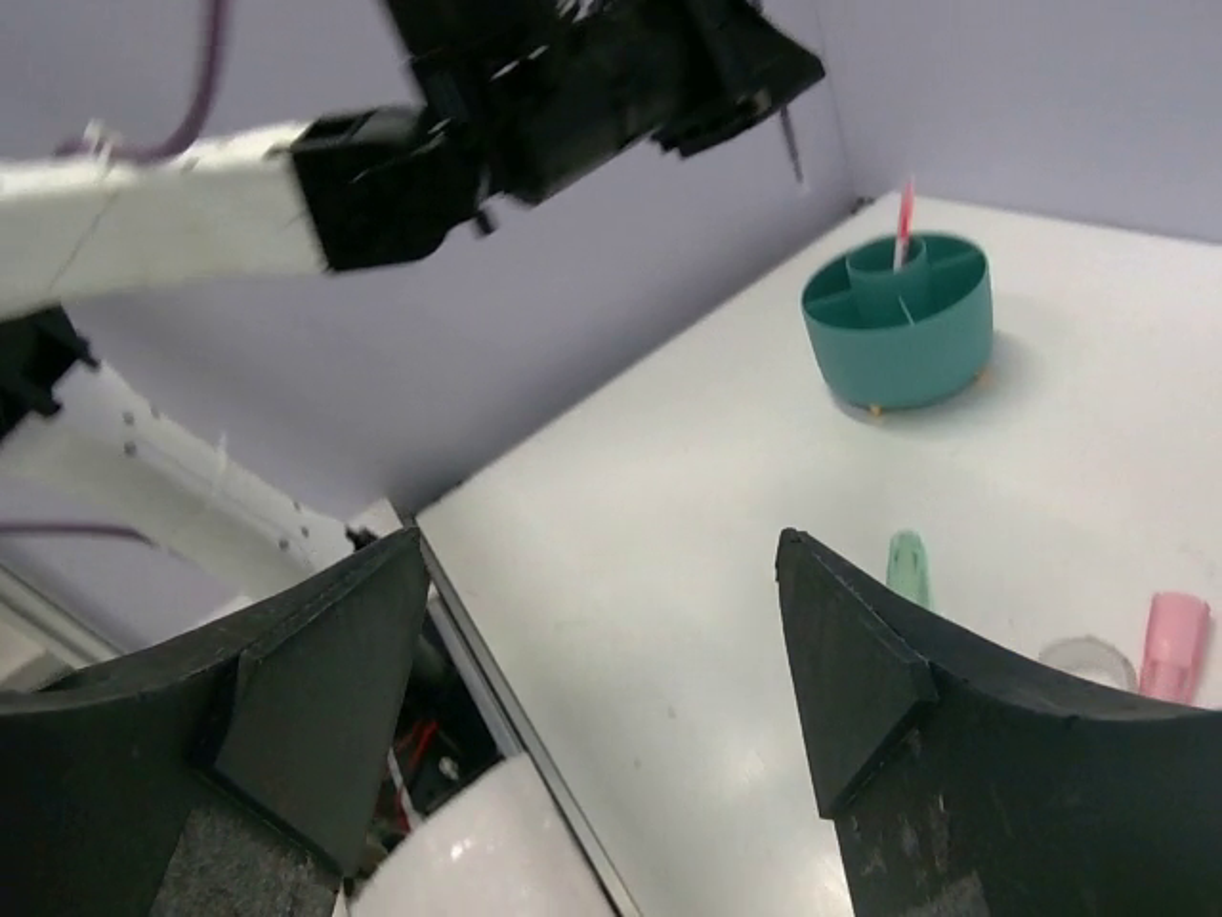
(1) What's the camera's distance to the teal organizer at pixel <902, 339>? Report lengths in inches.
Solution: 22.4 in
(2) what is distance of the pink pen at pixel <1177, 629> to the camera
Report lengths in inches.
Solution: 16.0 in
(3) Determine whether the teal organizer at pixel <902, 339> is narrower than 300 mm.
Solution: Yep
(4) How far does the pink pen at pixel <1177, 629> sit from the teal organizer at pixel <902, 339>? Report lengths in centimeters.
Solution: 26.2 cm
